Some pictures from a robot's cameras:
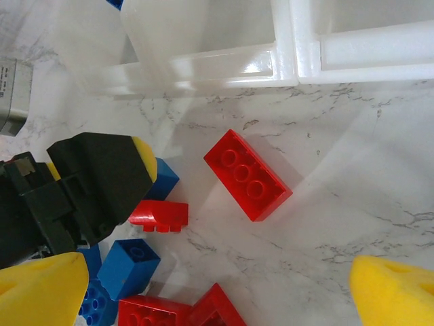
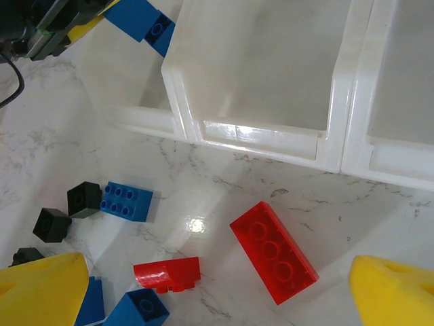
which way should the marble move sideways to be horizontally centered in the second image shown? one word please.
Right.
